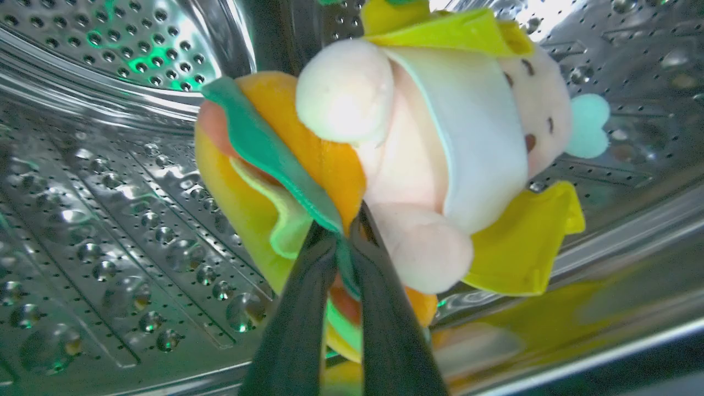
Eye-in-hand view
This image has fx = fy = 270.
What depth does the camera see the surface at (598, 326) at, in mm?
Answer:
83
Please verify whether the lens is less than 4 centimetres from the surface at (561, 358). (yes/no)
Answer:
no
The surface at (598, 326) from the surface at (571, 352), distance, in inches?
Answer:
0.5
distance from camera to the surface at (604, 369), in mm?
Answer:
73
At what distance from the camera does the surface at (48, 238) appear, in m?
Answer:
0.182
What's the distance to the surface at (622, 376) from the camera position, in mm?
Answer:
71
